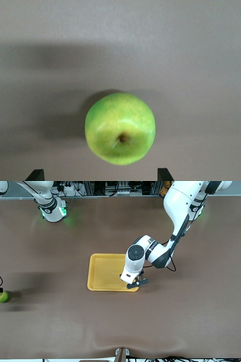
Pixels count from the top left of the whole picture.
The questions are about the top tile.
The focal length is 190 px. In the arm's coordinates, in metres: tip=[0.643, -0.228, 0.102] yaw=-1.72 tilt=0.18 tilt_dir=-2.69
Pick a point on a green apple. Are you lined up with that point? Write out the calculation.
Green apple: at (120, 129)
Spot straight below the gripper: (98, 146)
Offset right in the picture ≈ 0.023 m
Offset up in the picture ≈ 0.021 m
Picture right, in the arm's axes = (cos(yaw), sin(yaw)) = (cos(-1.72), sin(-1.72)) = (-0.149, -0.989)
Picture up, in the arm's axes = (-sin(yaw), cos(yaw)) = (0.989, -0.149)
Move = offset right * picture right + offset up * picture up = 0.023 * (-0.149, -0.989) + 0.021 * (0.989, -0.149) = (0.017, -0.026) m
Target = tip + move = (0.643, -0.228) + (0.017, -0.026) = (0.660, -0.254) m
Length of the move = sqrt(0.017^2 + (-0.026)^2) = 0.031 m
Lined up (within 0.02 m)? 0.031 >= 0.02, so no
